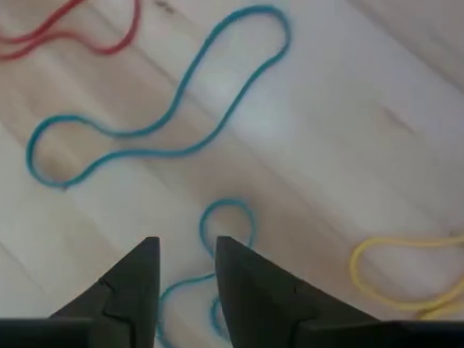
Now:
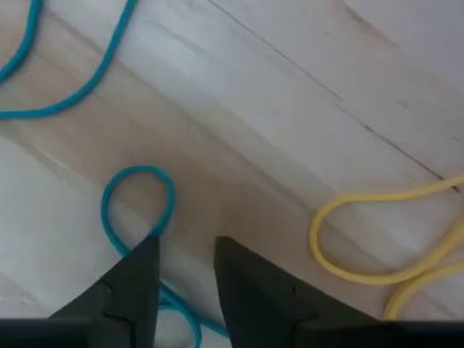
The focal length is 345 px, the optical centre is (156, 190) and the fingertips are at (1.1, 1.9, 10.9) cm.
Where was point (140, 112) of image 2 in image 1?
[237, 162]
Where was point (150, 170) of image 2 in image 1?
[237, 203]
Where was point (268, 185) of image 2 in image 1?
[321, 223]
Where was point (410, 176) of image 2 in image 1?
[429, 229]
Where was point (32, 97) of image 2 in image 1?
[168, 144]
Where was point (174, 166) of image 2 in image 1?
[255, 202]
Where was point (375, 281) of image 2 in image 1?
[401, 306]
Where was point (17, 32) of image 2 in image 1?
[166, 102]
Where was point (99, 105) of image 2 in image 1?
[210, 154]
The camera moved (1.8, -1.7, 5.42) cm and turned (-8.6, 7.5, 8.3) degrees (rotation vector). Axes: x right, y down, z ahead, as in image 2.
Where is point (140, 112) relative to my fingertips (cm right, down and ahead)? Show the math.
Match in image 1: (237, 162)
Lens distortion: small
Without the rotation = (237, 162) rotated by (8.6, -7.5, -8.3) degrees = (183, 102)
Parallax in x = 183 - 140 = 43 px
Pixels from centre = 183 - 156 = 27 px
Depth = (focal length * move right - pixels from centre * move ahead) / parallax = (345 * 1.8 - 27 * 5.42) / 43 = (621 - 146.34) / 43 = 474.66 / 43 = 11.0 cm
Right of the camera = (x - centre x) * depth / focal length = (140 - 156) * 11.0 / 345 = -0.5 cm
Down from the camera = (y - centre y) * depth / focal length = (112 - 190) * 11.0 / 345 = -2.5 cm
From the fingertips = (right, down, depth) - fingertips = (-0.5, -2.5, 11.0) - (1.1, 1.9, 10.9) = (-1.6, -4.4, 0.1) cm
Between the fingers? no
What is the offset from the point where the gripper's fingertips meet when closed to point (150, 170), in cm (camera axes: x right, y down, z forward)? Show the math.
Match in image 1: (237, 203)
Lens distortion: small
Without the rotation = (237, 203) rotated by (8.6, -7.5, -8.3) degrees = (188, 143)
Parallax in x = 188 - 150 = 38 px
Pixels from centre = 188 - 156 = 32 px
Depth = (focal length * move right - pixels from centre * move ahead) / parallax = (345 * 1.8 - 32 * 5.42) / 38 = (621 - 173.44) / 38 = 447.56 / 38 = 11.8 cm
Right of the camera = (x - centre x) * depth / focal length = (150 - 156) * 11.8 / 345 = -0.2 cm
Down from the camera = (y - centre y) * depth / focal length = (170 - 190) * 11.8 / 345 = -0.7 cm
From the fingertips = (right, down, depth) - fingertips = (-0.2, -0.7, 11.8) - (1.1, 1.9, 10.9) = (-1.3, -2.6, 0.9) cm
Between the fingers? no
